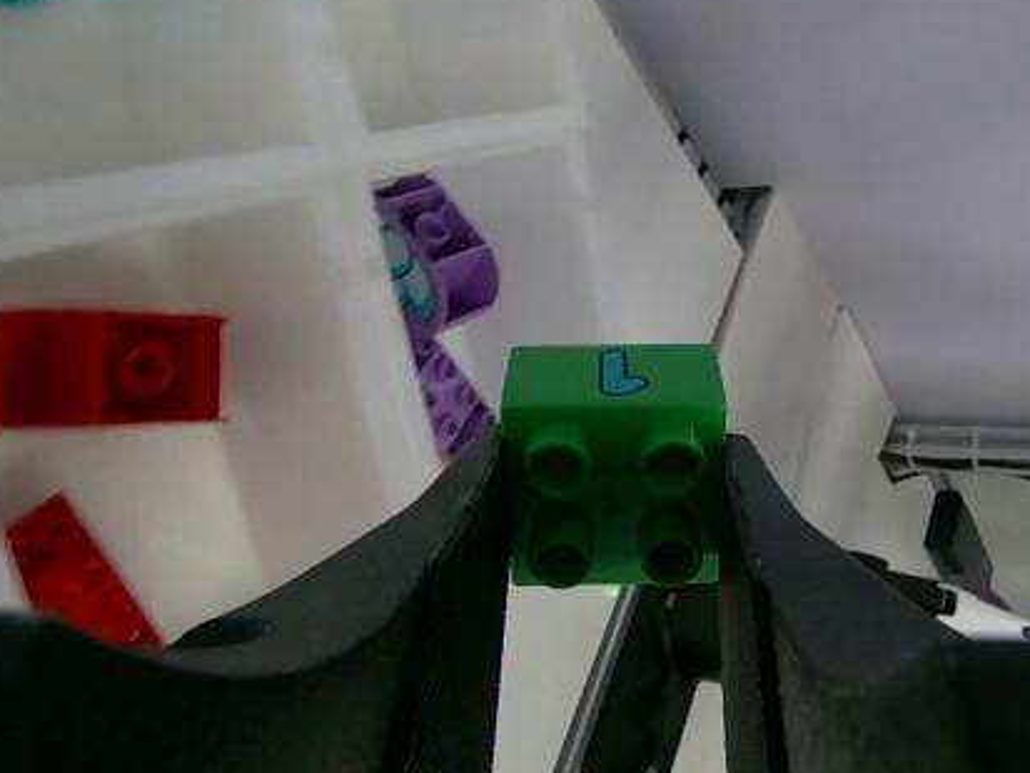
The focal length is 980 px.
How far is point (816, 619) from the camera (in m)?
0.076
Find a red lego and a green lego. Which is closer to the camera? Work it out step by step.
Red lego: pixel (66, 365), depth ≈ 25.3 cm
Green lego: pixel (614, 432), depth ≈ 13.2 cm
Comparison: 13.2 < 25.3
Closer: green lego
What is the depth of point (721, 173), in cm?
66.6
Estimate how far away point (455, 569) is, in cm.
8.9
